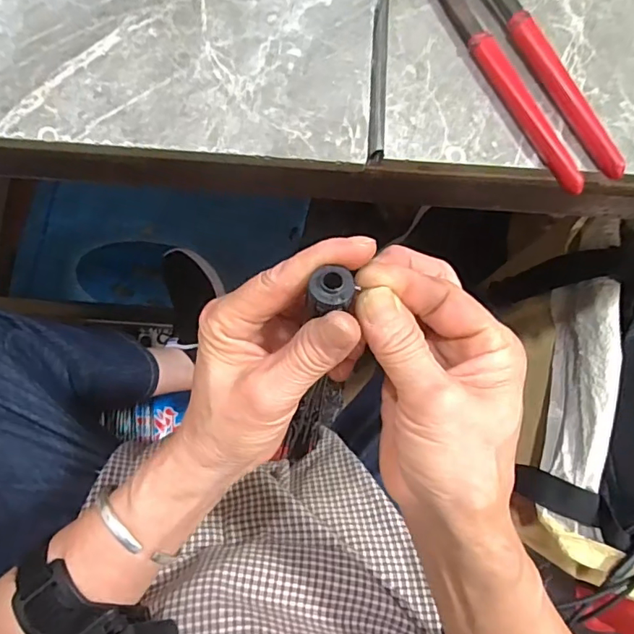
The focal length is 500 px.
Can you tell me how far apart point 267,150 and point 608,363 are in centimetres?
39.1

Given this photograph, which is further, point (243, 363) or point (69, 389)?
point (69, 389)

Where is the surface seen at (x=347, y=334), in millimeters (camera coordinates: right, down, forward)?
(12, 8, 202)

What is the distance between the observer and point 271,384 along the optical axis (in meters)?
0.219

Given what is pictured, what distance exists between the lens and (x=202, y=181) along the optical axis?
3.425 ft

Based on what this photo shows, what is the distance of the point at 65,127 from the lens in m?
0.302

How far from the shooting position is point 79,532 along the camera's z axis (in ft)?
0.828

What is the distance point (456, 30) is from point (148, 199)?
0.824m

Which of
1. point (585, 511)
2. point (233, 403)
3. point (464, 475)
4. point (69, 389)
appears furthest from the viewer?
point (69, 389)

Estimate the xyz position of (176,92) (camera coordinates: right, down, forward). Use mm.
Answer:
(-86, -133, 313)

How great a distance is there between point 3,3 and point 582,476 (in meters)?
0.578

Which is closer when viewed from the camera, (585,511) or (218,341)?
(218,341)

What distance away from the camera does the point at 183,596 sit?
334 mm

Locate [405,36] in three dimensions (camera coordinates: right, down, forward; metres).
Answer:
(0.053, -0.170, 0.332)

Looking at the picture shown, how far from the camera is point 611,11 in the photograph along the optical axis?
343 mm

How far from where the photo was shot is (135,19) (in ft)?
1.057

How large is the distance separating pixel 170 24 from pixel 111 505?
0.289 metres

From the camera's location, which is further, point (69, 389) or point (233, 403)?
point (69, 389)

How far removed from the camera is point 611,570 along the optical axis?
43.7 cm

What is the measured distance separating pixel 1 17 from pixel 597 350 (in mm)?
548

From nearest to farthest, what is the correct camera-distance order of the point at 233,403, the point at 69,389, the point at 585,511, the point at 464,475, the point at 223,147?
1. the point at 464,475
2. the point at 233,403
3. the point at 223,147
4. the point at 585,511
5. the point at 69,389

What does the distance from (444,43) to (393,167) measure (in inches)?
3.25

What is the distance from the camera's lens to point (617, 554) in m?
0.442
